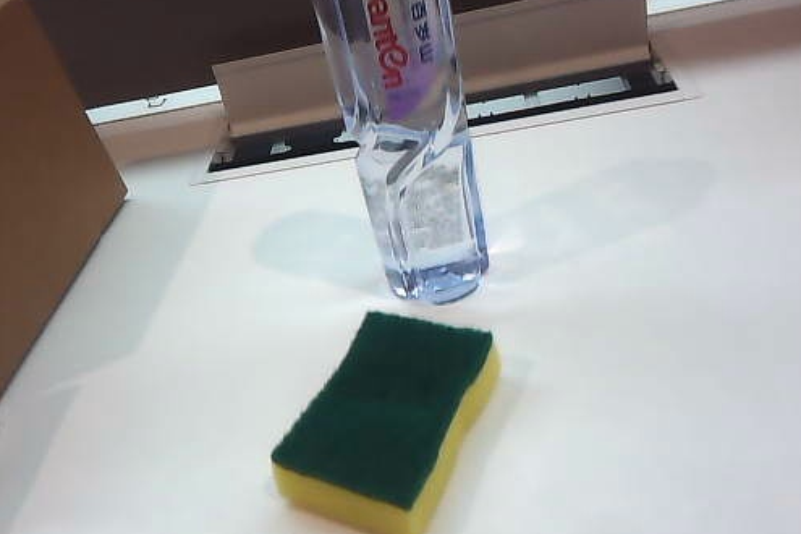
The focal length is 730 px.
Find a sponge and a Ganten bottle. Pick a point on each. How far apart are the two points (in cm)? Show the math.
Sponge: at (385, 424), depth ≈ 32.5 cm
Ganten bottle: at (402, 97), depth ≈ 34.1 cm
Gap across the image ≈ 14.9 cm
Depth gap = 34.1 − 32.5 = 1.6 cm
Distance = √(gap across the image² + depth gap²) = √(14.9² + 1.6²) = 15.0 cm
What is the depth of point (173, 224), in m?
0.567
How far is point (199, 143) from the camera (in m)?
0.671
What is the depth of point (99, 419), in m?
0.413
